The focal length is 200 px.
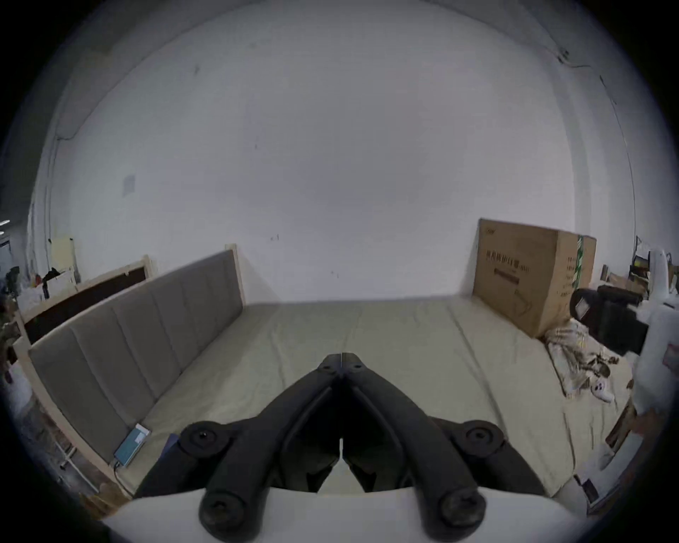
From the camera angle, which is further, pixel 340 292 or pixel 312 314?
pixel 340 292

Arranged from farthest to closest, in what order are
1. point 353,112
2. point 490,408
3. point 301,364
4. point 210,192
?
point 210,192 → point 353,112 → point 301,364 → point 490,408

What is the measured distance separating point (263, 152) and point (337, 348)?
3.533 ft

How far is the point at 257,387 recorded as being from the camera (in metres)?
0.532

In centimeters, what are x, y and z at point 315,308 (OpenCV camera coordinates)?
(-13.6, 19.6, 109.1)

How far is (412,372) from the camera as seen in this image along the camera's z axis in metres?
0.577

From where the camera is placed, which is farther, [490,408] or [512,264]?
[512,264]

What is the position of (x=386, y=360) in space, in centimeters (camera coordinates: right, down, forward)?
(16.3, 30.9, 64.9)

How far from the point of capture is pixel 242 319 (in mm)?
972

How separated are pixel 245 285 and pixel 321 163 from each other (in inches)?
33.32

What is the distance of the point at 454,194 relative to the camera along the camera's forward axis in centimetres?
100.9

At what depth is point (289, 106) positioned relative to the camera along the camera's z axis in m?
0.875

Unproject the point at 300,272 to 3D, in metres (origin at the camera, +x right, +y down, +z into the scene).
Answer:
(-0.225, -0.003, 1.139)

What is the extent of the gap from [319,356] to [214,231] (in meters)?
0.974

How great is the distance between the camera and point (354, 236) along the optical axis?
108.6cm

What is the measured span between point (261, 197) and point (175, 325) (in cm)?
78.6

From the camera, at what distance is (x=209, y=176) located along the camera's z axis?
0.976 m

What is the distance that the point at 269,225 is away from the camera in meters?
1.068

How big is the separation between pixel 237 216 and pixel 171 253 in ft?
2.085

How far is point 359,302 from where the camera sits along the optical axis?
1141 millimetres

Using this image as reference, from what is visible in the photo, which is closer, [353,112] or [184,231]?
[353,112]

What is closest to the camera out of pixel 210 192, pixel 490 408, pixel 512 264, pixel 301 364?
pixel 490 408

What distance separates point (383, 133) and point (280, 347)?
46.46 inches
